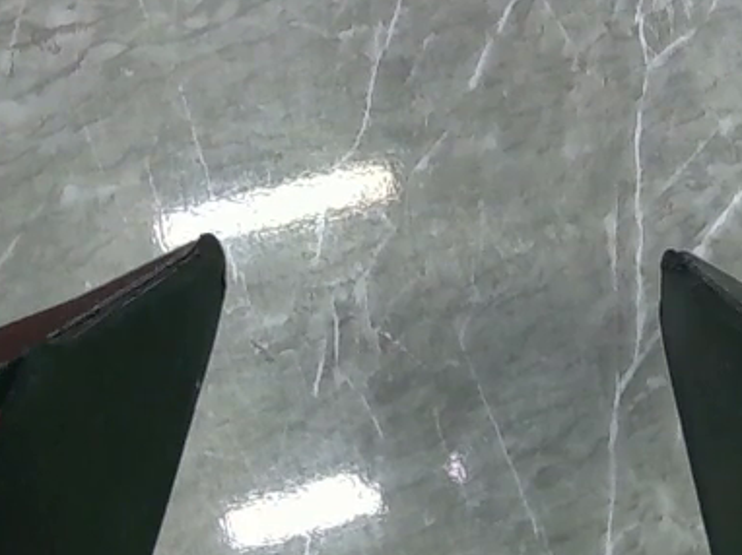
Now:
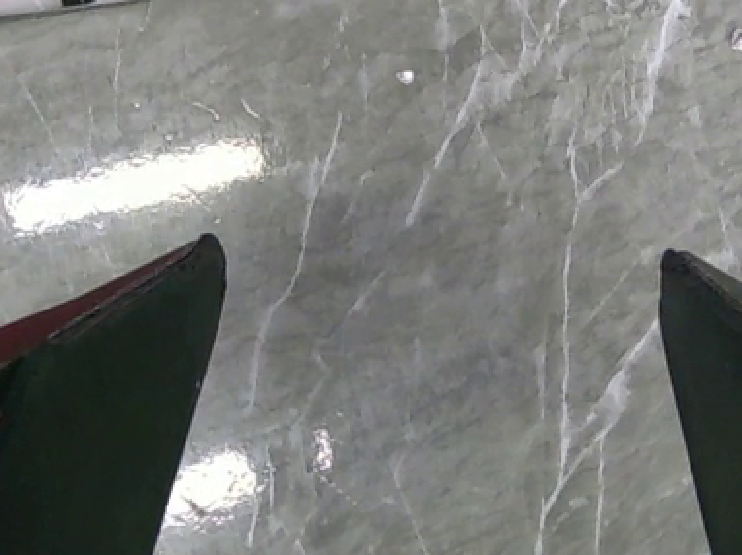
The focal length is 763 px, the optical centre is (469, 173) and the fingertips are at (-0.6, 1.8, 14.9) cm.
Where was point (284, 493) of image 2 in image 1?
[349, 347]
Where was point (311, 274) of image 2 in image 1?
[376, 133]
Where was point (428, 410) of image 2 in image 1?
[493, 274]
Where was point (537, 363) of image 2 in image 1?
[607, 232]
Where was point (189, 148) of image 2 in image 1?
[262, 12]
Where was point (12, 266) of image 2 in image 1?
[105, 118]
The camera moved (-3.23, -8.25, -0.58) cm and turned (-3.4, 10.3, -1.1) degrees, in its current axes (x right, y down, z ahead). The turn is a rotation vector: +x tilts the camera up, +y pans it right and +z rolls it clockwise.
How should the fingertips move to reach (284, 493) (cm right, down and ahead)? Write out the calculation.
Same point in image 1: (349, 347)
Lens distortion: small
Without the rotation = (349, 347) rotated by (3.4, -10.3, 1.1) degrees = (202, 303)
Parallax in y = 303 − 493 = -190 px
Pixels from centre = 303 − 173 = 130 px
Depth = (focal length × move down − pixels from centre × move ahead) / parallax = (763 × (-8.25) − 130 × (-0.58)) / (-190) = (-6294.75 − (-75.4)) / (-190) = -6219.35 / (-190) = 32.7 cm
Right of the camera = (x − centre x) × depth / focal length = (284 − 469) × 32.7 / 763 = -7.9 cm
Down from the camera = (y − centre y) × depth / focal length = (493 − 173) × 32.7 / 763 = 13.7 cm
From the fingertips = (right, down, depth) − fingertips = (-7.9, 13.7, 32.7) − (-0.6, 1.8, 14.9) = (-7.3, 11.9, 17.8) cm
Between the fingers? no
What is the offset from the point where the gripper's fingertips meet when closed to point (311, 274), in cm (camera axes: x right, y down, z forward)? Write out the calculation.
Same point in image 1: (376, 133)
Lens distortion: small
Without the rotation = (376, 133) rotated by (3.4, -10.3, 1.1) degrees = (232, 82)
Parallax in y = 82 − 274 = -192 px
Pixels from centre = 82 − 173 = -91 px
Depth = (focal length × move down − pixels from centre × move ahead) / parallax = (763 × (-8.25) − (-91) × (-0.58)) / (-192) = (-6294.75 − 52.78) / (-192) = -6347.53 / (-192) = 33.1 cm
Right of the camera = (x − centre x) × depth / focal length = (311 − 469) × 33.1 / 763 = -6.9 cm
Down from the camera = (y − centre y) × depth / focal length = (274 − 173) × 33.1 / 763 = 4.4 cm
From the fingertips = (right, down, depth) − fingertips = (-6.9, 4.4, 33.1) − (-0.6, 1.8, 14.9) = (-6.3, 2.6, 18.2) cm
Between the fingers? no
